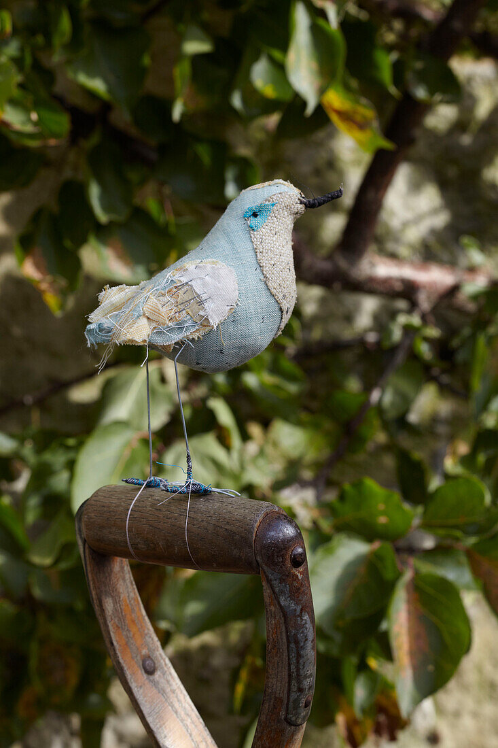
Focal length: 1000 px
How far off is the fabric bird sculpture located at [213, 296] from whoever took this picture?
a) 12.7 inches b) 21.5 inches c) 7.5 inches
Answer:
b
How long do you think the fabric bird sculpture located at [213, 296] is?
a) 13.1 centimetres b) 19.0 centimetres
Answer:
b
